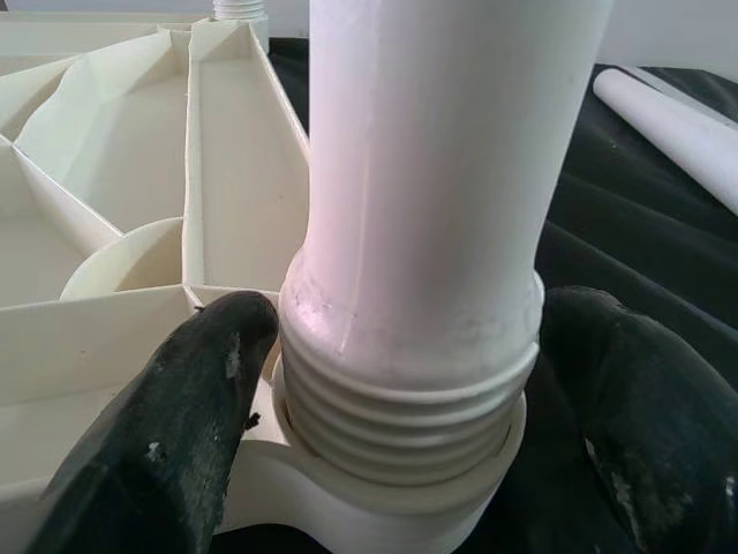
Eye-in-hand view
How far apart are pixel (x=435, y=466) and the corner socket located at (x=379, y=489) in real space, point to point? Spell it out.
One centimetre.

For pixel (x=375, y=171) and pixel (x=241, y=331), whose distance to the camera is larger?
Pixel (x=241, y=331).

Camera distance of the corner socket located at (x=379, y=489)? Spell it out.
Eight centimetres.

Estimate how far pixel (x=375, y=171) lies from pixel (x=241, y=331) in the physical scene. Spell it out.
Four centimetres.

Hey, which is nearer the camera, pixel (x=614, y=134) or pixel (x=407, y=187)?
Pixel (x=407, y=187).

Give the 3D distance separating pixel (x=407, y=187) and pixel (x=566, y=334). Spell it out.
Four centimetres.

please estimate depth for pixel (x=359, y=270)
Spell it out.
Six centimetres.

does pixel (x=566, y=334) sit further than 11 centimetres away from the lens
No.

